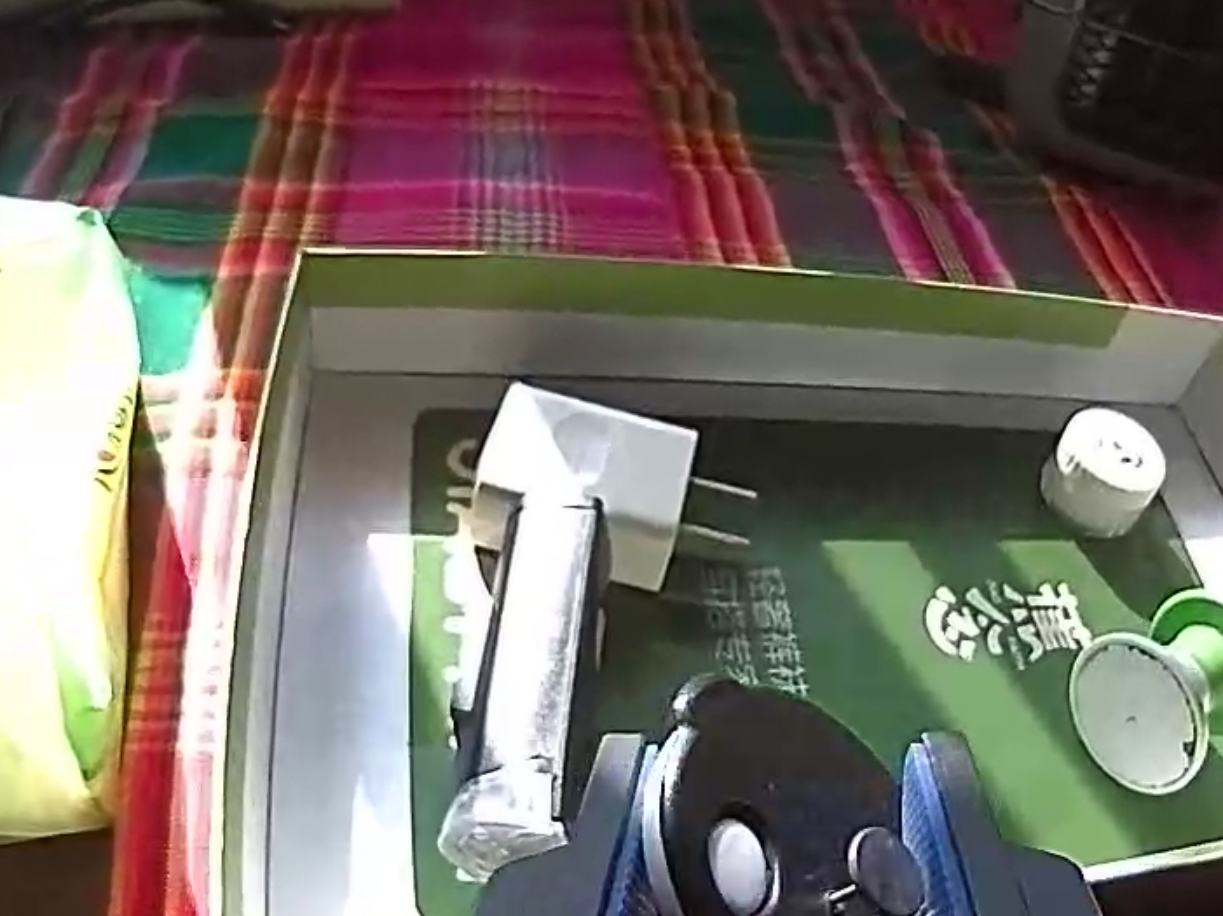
After turning the printed photo 180 degrees, which side of the white cap at (1103,471) is the white plug on, left or right?
=> right
If the white plug were packed so it is in the same image column as the white cap at (1103,471), would that mean pushing it left?
=> no
